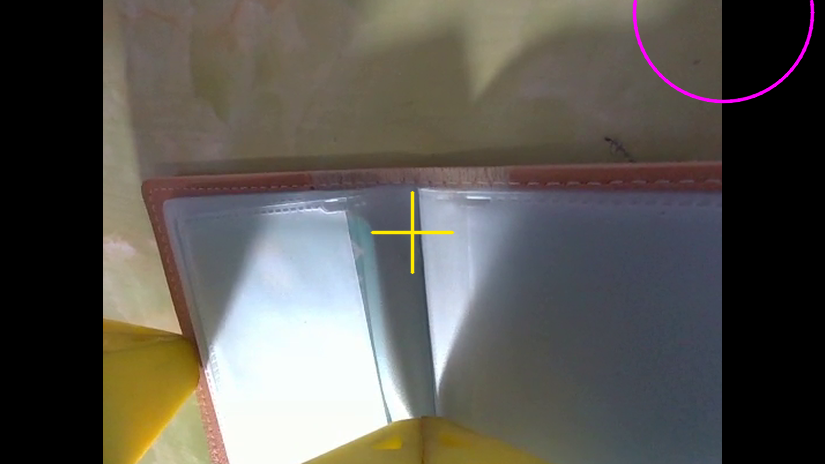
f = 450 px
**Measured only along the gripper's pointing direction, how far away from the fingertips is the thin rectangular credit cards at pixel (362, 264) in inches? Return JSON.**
{"estimate_in": 0.6}

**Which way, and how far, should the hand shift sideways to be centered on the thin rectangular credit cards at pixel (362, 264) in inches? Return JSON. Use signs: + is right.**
{"right_in": -0.5}

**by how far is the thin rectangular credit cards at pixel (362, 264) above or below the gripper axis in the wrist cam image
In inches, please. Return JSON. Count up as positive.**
{"up_in": 1.3}

